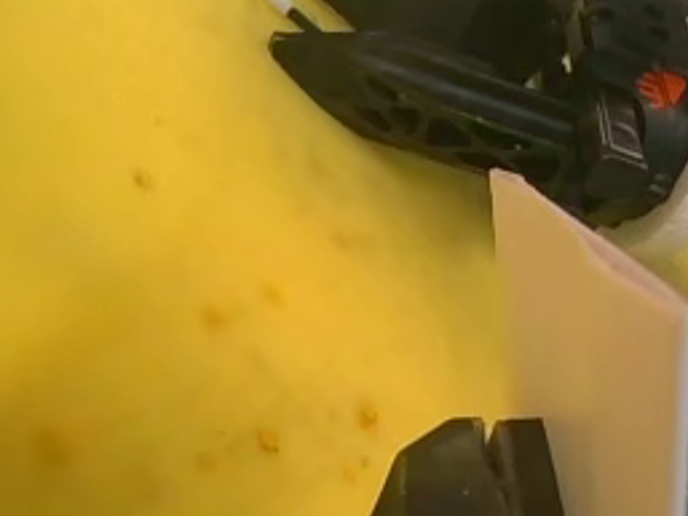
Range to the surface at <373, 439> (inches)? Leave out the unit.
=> 7.4
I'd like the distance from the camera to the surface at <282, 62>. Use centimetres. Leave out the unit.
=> 23.2
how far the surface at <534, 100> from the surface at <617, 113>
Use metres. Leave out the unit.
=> 0.019
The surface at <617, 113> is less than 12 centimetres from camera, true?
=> no
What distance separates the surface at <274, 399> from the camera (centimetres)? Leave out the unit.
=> 17.5
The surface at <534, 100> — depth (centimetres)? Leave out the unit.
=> 23.1
